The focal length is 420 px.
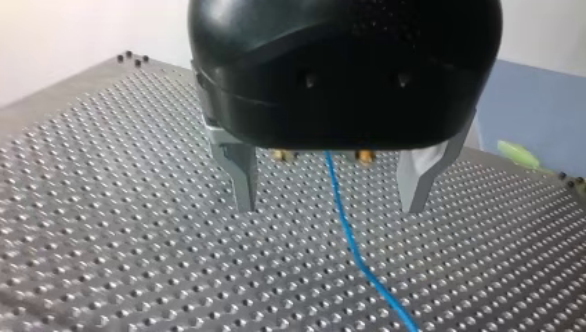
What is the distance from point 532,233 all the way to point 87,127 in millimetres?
559

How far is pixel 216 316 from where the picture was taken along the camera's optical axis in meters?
0.314

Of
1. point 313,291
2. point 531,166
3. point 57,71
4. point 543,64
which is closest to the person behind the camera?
point 313,291

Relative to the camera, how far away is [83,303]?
29.5 centimetres

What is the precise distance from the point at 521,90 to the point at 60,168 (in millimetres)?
1018

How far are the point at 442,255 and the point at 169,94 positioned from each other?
0.443m

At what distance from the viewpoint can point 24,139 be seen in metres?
0.447

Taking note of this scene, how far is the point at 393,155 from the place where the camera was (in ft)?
2.071

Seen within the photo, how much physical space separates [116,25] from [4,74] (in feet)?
1.502

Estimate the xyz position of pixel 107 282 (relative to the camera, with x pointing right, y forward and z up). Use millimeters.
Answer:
(-141, 315, -80)

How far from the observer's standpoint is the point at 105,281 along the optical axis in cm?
31.5

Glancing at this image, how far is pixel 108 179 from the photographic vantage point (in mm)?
422

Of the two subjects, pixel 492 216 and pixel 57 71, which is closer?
pixel 492 216

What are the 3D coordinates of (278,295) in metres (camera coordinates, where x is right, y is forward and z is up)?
(-0.015, 0.344, -0.098)

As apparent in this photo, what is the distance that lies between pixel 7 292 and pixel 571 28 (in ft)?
4.257

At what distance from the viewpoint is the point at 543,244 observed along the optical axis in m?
0.515

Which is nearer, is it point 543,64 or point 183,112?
point 183,112

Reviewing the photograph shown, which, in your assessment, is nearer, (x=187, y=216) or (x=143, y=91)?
(x=187, y=216)

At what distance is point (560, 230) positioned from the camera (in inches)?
21.88

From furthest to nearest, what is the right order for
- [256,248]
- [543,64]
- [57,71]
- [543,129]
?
[57,71]
[543,64]
[543,129]
[256,248]

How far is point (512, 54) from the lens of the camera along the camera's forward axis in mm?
1129

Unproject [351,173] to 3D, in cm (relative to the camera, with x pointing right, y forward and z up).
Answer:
(7.3, 55.3, 0.2)

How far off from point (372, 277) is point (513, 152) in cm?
54.2
